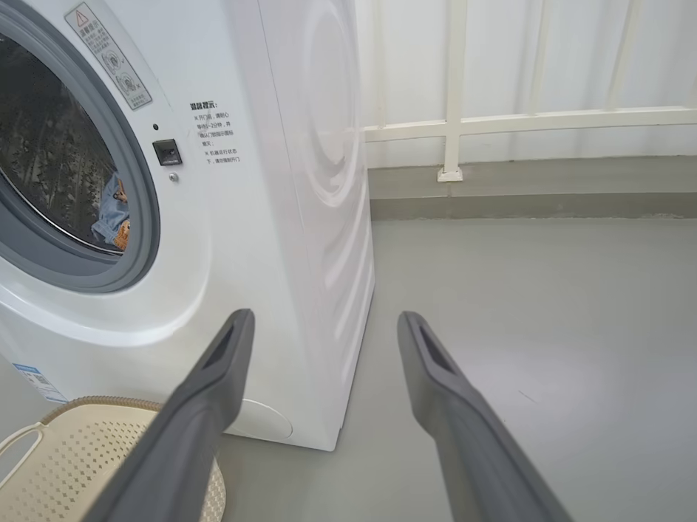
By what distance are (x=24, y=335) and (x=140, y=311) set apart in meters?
0.242

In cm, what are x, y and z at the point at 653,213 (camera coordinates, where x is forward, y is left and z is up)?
(100.5, -79.5, 12.4)

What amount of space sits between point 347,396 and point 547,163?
1.034m

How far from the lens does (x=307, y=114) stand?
1.176 ft

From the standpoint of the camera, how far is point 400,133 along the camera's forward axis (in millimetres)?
1127

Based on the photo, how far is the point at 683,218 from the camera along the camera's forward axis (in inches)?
38.98

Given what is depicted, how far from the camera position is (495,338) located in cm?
70.5

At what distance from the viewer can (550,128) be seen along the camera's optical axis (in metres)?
1.053

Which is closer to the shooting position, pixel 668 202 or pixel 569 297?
pixel 569 297

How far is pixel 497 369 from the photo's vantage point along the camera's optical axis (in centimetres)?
64.4

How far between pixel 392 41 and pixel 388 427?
976 mm

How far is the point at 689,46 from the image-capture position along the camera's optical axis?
2.952ft

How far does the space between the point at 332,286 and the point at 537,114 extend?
910 mm

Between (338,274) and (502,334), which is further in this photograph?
(502,334)

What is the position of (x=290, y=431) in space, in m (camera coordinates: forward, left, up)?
(0.495, 0.079, -0.235)

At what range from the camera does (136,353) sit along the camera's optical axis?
46.1 centimetres

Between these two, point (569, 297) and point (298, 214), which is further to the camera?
point (569, 297)
